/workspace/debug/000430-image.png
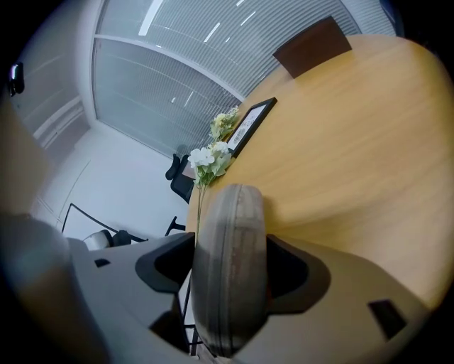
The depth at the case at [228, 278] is 5.2cm.
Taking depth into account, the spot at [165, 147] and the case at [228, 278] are 148.0cm apart.
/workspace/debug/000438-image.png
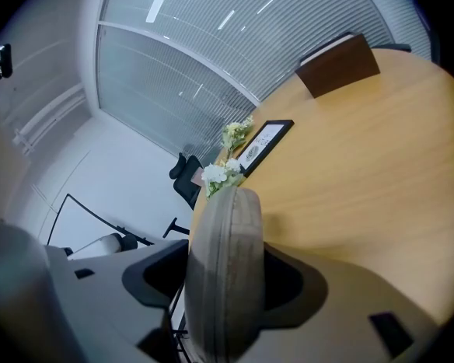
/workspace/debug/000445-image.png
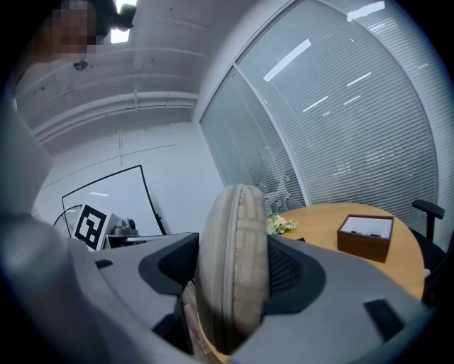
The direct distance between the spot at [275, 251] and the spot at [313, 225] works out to 66.1cm.
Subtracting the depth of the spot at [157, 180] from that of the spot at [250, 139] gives -31.6cm.
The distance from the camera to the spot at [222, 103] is 119.4cm.
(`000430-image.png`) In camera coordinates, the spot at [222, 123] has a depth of 47.3cm.
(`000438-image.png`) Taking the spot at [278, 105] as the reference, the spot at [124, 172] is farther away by 69.6cm.
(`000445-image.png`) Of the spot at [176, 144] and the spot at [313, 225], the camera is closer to the spot at [313, 225].
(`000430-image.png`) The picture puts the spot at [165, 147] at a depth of 119.3cm.
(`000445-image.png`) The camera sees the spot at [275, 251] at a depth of 6.7cm.
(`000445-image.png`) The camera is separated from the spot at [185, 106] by 161.0cm.
